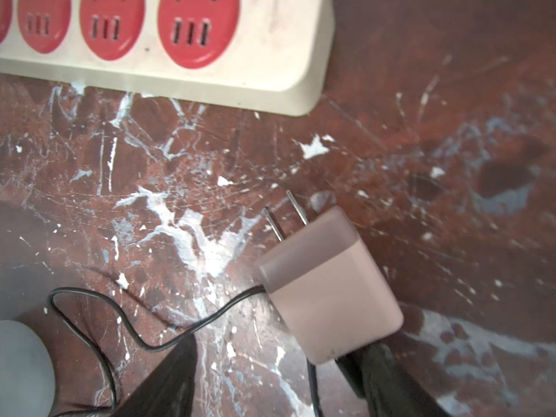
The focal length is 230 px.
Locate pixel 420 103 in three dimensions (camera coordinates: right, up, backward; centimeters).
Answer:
(5.9, 4.1, -9.7)

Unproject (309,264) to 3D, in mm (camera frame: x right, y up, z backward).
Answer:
(12, -19, -87)

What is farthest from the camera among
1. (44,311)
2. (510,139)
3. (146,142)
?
(44,311)

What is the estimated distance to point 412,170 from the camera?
0.099 m

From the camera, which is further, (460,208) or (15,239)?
(15,239)

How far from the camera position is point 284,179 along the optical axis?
0.116 metres

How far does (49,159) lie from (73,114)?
0.038 metres

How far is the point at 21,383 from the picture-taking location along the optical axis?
0.155 m

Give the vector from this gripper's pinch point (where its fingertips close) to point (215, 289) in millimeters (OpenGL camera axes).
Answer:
(-35, 9, -36)

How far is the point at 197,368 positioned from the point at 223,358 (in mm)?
20

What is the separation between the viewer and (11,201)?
17.9 centimetres

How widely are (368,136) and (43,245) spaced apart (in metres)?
0.229

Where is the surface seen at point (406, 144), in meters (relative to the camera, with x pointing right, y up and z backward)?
(0.054, 0.025, -0.100)

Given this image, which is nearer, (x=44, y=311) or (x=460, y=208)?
(x=460, y=208)

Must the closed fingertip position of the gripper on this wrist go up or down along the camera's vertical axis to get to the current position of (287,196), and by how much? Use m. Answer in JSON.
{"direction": "up", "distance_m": 0.057}

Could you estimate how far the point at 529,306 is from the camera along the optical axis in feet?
0.297

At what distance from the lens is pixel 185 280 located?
136 mm

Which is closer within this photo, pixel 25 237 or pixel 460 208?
pixel 460 208

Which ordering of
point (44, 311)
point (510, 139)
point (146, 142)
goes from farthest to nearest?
1. point (44, 311)
2. point (146, 142)
3. point (510, 139)

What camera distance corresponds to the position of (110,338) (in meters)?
0.157

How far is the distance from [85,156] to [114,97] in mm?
42

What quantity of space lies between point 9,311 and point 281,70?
273 mm

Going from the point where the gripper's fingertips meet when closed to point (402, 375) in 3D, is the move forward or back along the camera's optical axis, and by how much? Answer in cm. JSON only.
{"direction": "back", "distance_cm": 2.4}

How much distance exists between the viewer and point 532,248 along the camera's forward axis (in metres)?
0.089

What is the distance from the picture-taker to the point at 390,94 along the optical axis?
100 millimetres

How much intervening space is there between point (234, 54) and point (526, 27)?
108mm

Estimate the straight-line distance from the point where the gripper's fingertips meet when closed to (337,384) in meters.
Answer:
0.044
